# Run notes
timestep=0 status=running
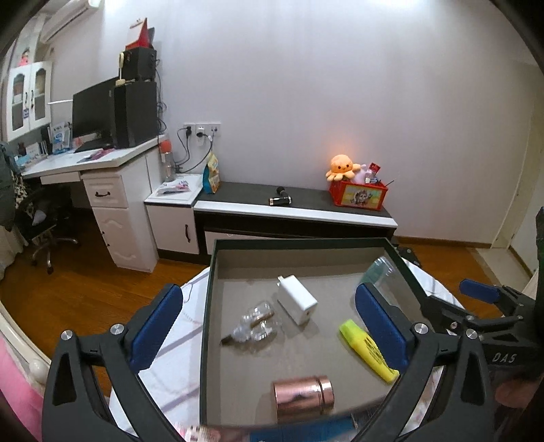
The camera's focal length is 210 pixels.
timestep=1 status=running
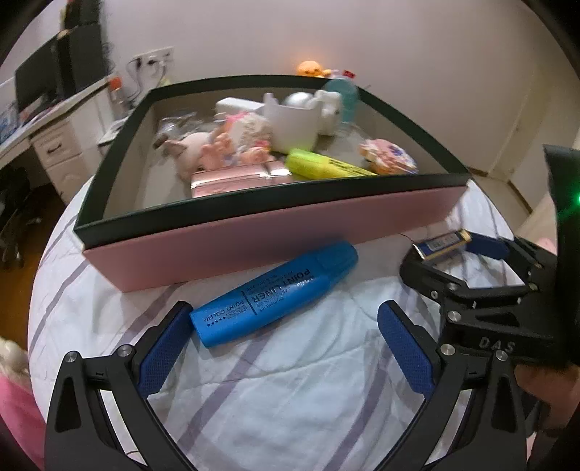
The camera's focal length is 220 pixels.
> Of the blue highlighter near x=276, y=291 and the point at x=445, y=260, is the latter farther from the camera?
Yes.
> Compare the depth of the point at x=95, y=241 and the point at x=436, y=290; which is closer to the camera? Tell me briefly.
The point at x=95, y=241.
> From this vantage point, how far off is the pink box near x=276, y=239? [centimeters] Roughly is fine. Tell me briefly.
Close to 11 cm.
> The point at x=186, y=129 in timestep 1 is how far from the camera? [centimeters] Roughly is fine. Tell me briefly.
21 cm from the camera.
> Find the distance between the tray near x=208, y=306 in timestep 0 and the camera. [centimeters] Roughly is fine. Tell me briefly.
The depth is 20 cm.
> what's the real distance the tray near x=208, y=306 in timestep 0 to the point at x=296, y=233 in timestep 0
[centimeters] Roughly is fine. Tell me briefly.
Approximately 94 cm.
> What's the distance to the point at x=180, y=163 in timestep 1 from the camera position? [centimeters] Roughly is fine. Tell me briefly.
It's about 14 cm away.
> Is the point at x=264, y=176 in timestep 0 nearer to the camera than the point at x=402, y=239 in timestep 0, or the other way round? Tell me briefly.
The point at x=264, y=176 in timestep 0 is in front.
